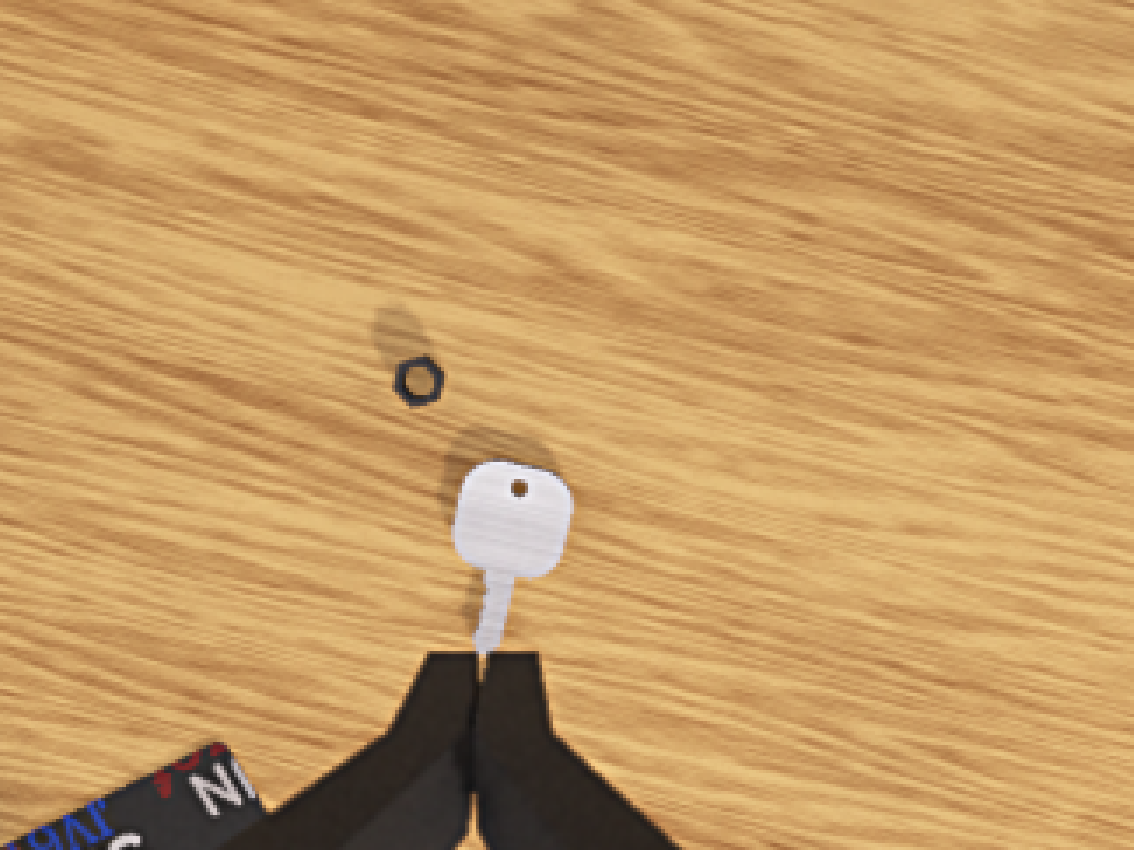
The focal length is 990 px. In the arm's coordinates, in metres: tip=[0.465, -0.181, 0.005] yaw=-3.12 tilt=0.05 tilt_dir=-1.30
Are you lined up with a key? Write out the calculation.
Key: at (509, 533)
Spot straight below the gripper: (512, 560)
Gap right in the image ≈ -0.001 m
Gap up in the image ≈ 0.005 m
Image right, in the arm's axes = (cos(yaw), sin(yaw)) = (cos(-3.12), sin(-3.12)) = (-1.000, -0.022)
Image up, in the arm's axes = (-sin(yaw), cos(yaw)) = (0.022, -1.000)
Move = gap right × image right + gap up × image up = -0.001 × (-1.000, -0.022) + 0.005 × (0.022, -1.000) = (0.001, -0.005) m
Target = tip + move = (0.465, -0.181) + (0.001, -0.005) = (0.466, -0.186) m
Length of the move = √(0.001² + (-0.005)²) = 0.005 m
Lined up (within 0.02 m)? 0.005 < 0.02, so yes
